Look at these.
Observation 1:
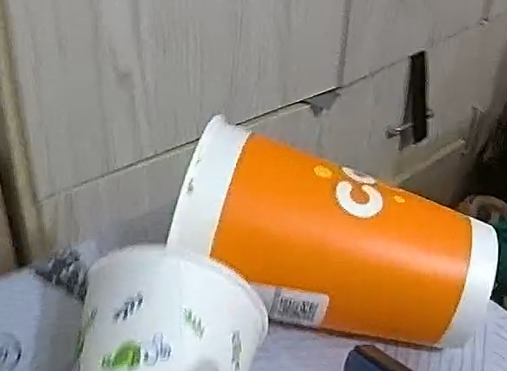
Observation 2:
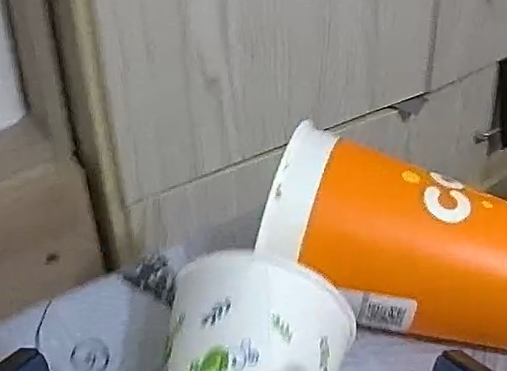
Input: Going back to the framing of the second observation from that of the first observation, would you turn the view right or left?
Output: left
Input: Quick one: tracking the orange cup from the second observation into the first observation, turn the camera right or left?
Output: left
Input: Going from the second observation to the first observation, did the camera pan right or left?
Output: right
